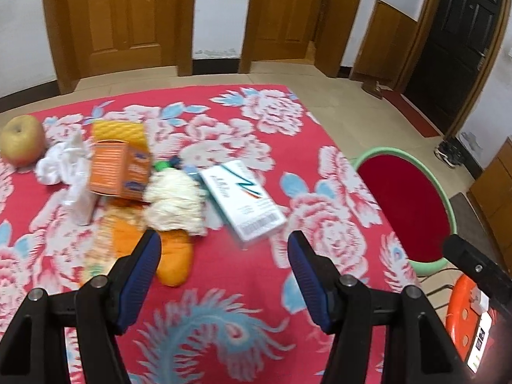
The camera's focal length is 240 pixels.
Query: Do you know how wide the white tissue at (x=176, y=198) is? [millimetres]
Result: 49
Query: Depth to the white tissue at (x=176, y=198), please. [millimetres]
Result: 185
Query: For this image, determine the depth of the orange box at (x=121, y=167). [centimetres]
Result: 18.9
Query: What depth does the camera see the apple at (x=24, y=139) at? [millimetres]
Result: 213
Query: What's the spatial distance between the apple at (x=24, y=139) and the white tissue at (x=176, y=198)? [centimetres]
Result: 22.2
